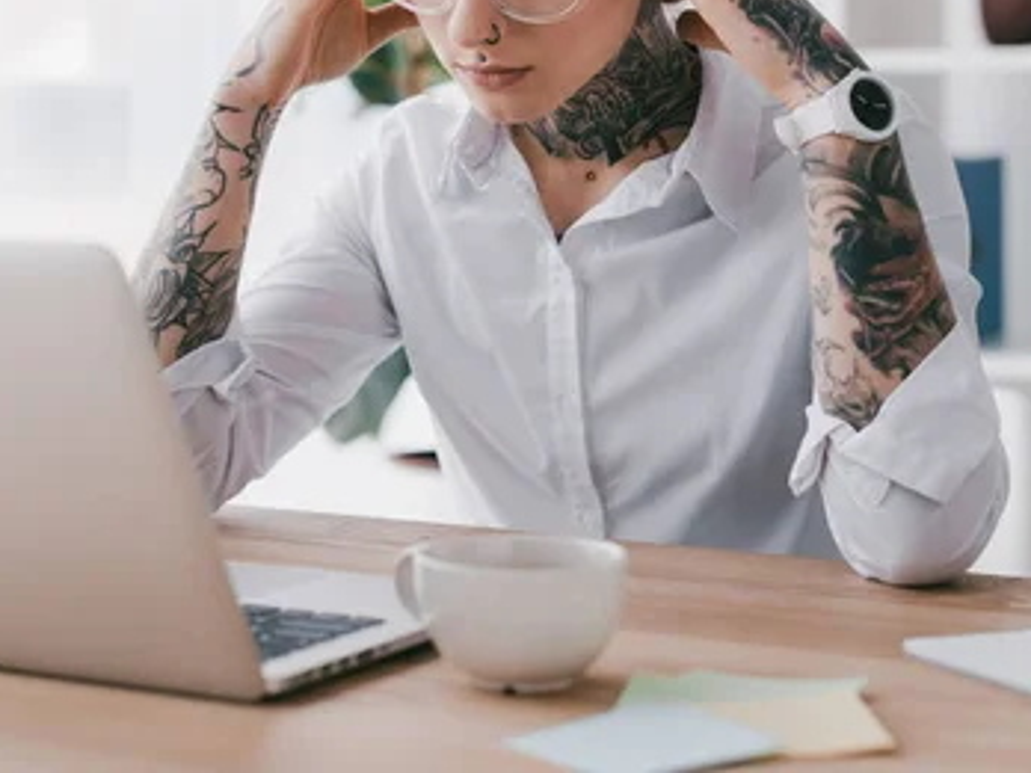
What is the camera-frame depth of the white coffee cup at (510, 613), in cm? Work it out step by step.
Opposite edges: (396, 594), (626, 594)
Real size across the view: about 11.1 cm
Size in the image = 626 - 396 = 230 px
Focal length: about 2070 px
Distance from the camera = focal length * real size / size in the image = 2070 * 11.1 / 230 = 99.9 cm
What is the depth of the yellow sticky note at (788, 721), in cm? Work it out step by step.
Opposite edges: (703, 705), (896, 747)
Real size across the view: about 9.1 cm
Size in the image = sqrt((896 - 703)^2 + (747 - 705)^2) = 198 px
Distance from the camera = focal length * real size / size in the image = 2070 * 9.1 / 198 = 95.1 cm
